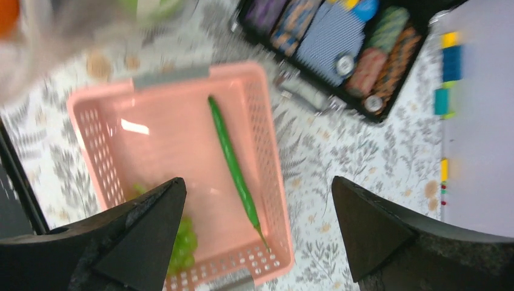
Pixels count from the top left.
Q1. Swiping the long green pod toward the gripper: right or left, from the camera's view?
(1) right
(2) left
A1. (1) right

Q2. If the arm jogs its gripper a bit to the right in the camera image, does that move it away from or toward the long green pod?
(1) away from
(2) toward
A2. (1) away from

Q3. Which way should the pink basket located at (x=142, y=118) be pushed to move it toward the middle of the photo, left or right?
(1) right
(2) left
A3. (1) right

